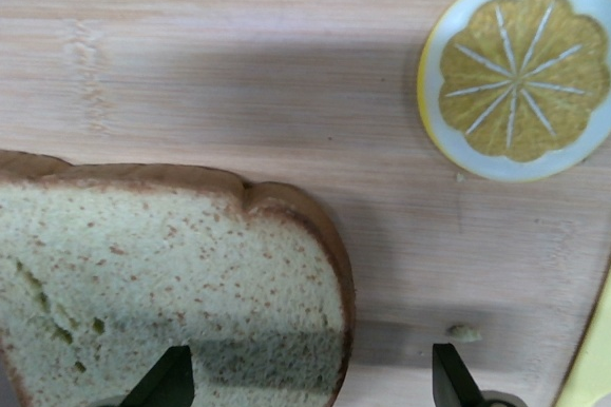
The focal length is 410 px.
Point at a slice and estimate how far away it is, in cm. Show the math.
Location: (529, 65)
Opposite edges: (456, 3), (598, 145)
Size in the image = √((598 - 456)² + (145 - 3)²) = 201 px
Actual size ≈ 5.8 cm
Depth = focal length · actual size / size in the image = 410 · 5.8 / 201 = 11.8 cm
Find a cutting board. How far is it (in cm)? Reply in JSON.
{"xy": [261, 69], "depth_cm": 12.5}
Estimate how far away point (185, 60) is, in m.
0.127
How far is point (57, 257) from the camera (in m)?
0.143
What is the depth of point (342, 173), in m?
0.135
